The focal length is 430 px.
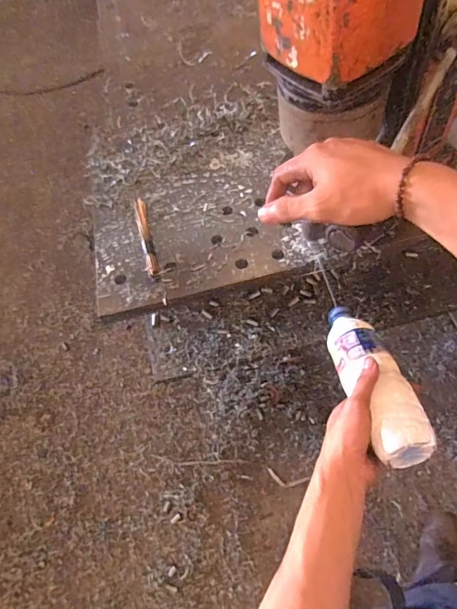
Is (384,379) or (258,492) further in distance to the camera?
(258,492)

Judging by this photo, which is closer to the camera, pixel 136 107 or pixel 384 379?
pixel 384 379

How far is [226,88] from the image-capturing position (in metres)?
1.01

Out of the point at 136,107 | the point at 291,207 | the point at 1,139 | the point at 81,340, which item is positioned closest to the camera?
the point at 291,207

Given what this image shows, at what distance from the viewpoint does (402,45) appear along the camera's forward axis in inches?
17.90

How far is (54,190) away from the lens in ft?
6.34

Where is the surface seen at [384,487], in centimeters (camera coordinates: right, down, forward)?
(45.0, 52.7, 122.3)

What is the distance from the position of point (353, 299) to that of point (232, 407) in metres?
0.55

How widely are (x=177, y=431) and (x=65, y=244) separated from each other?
0.93 m

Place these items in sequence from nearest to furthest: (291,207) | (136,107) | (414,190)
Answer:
(414,190) → (291,207) → (136,107)

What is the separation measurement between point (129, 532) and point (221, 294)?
2.470 feet

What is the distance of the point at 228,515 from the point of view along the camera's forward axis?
1.25 metres

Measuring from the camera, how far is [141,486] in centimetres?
130.4

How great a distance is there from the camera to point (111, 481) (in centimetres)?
132.0

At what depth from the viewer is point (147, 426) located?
1398 mm

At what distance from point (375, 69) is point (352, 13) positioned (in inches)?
3.31

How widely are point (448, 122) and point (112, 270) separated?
63.1 centimetres

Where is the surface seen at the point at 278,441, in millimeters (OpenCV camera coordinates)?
(156, 429, 1335)

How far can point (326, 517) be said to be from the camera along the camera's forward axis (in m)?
0.41

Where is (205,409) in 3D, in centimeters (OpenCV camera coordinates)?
(-7.5, 34.6, 140.2)

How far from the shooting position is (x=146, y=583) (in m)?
1.18

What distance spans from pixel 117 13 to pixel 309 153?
1.13 metres

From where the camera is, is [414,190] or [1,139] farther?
[1,139]
